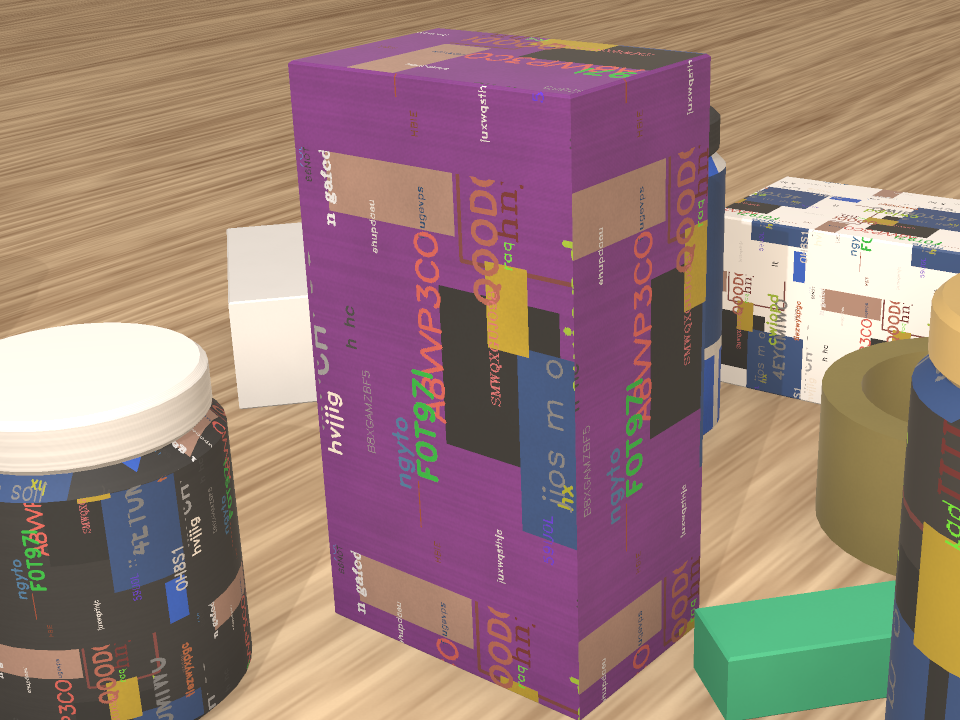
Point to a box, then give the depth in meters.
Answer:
(510, 347), 0.376 meters

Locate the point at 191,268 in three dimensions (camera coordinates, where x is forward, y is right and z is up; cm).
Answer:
(80.3, -16.0, 5.1)

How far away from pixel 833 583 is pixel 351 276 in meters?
0.188

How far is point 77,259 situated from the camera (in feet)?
2.714

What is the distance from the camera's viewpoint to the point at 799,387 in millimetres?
602

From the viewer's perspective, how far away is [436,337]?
1.288 feet

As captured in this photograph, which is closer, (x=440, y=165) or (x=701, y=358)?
(x=440, y=165)

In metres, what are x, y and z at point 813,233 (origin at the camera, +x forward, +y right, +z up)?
(0.576, 0.132, 0.050)

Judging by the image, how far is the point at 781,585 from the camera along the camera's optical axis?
0.468 m

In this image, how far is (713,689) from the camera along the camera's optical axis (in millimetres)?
409

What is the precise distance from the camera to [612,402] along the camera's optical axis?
0.381 metres

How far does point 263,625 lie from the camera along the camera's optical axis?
1.500 ft

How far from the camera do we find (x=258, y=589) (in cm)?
47.8

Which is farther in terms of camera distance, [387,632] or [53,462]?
[387,632]

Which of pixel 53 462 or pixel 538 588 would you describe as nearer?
pixel 53 462

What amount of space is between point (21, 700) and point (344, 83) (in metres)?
0.186

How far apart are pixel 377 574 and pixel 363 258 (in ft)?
0.333

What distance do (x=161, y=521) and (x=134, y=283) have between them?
426 mm
